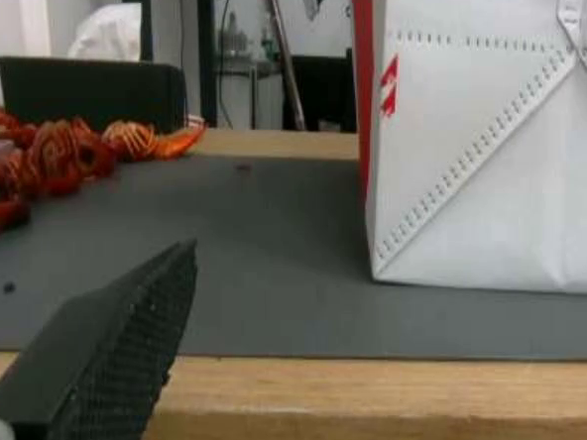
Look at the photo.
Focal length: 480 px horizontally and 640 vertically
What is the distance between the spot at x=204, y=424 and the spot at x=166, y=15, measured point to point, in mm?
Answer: 1001 millimetres.
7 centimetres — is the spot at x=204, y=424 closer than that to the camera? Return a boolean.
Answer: False
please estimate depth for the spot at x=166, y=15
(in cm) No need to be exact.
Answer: 106 centimetres.
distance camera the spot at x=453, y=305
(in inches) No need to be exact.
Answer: 9 inches.
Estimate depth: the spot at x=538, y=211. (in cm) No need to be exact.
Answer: 23 centimetres.
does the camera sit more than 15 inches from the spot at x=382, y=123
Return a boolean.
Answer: False
